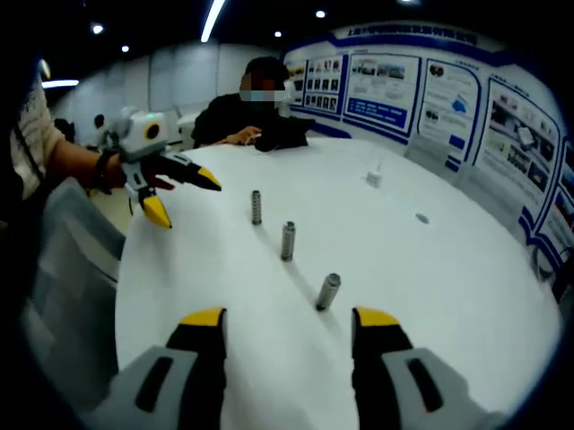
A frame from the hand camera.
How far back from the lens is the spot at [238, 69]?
316.8 cm.

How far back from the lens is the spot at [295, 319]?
18.1 cm.

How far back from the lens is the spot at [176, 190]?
37.7 cm.

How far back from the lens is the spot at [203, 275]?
21.2 cm.

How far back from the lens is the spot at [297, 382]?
12.5 cm.

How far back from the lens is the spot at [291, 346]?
15.6 cm.

